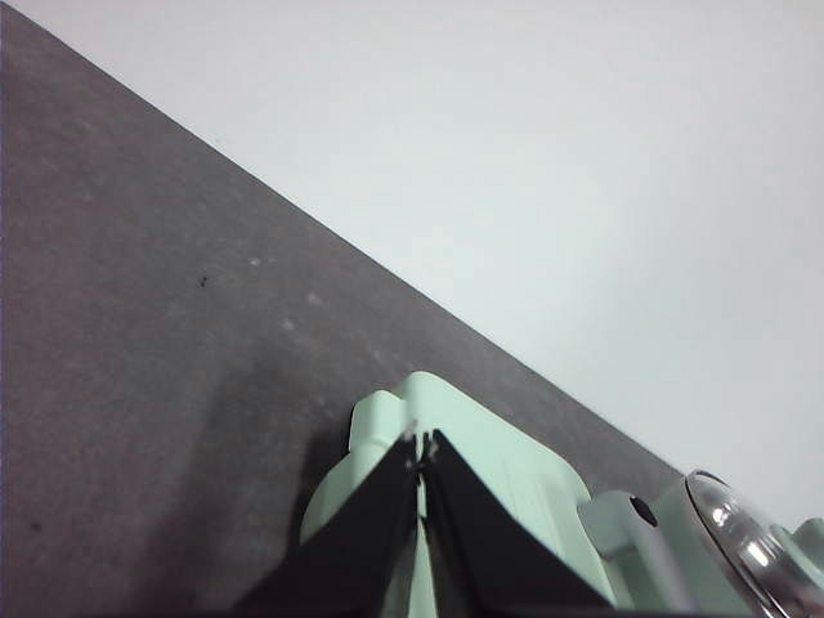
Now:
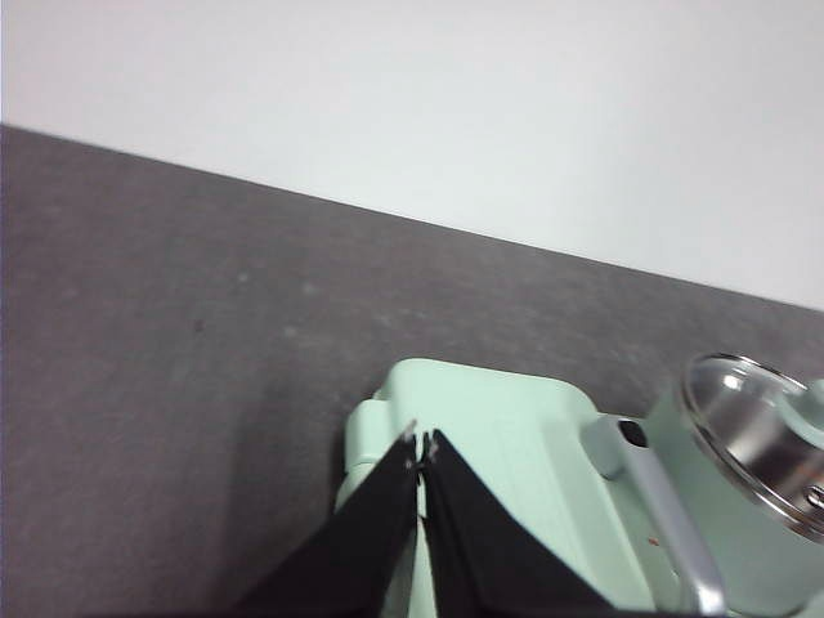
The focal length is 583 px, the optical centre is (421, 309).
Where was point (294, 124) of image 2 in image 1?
[344, 156]
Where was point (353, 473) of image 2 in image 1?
[361, 451]
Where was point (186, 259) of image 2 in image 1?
[206, 222]
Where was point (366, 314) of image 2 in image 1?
[361, 343]
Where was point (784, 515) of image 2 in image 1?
out of view
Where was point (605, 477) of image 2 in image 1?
[603, 556]
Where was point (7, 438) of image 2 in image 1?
out of view
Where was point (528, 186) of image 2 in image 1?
[528, 296]
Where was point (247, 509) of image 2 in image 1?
[213, 466]
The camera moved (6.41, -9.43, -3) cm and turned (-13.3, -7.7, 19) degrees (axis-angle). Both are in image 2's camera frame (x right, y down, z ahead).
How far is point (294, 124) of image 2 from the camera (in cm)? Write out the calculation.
Same point in image 1: (344, 156)
Lens distortion: small
Without the rotation = (344, 156) rotated by (13.3, 7.7, -19) degrees = (346, 29)
Shift in y = 29 - 124 = -95 px
Pixels from centre = 29 - 309 = -280 px
Depth = (focal length × move down - pixels from centre × move ahead) / shift = (583 × (-9.43) - (-280) × (-3)) / (-95) = (-5497.69 - 840) / (-95) = -6337.69 / (-95) = 66.7 cm
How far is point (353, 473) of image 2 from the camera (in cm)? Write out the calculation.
Same point in image 1: (361, 451)
Lens distortion: small
Without the rotation = (361, 451) rotated by (13.3, 7.7, -19) degrees = (465, 314)
Shift in y = 314 - 473 = -159 px
Pixels from centre = 314 - 309 = 5 px
Depth = (focal length × move down - pixels from centre × move ahead) / shift = (583 × (-9.43) - 5 × (-3)) / (-159) = (-5497.69 - (-15)) / (-159) = -5482.69 / (-159) = 34.5 cm
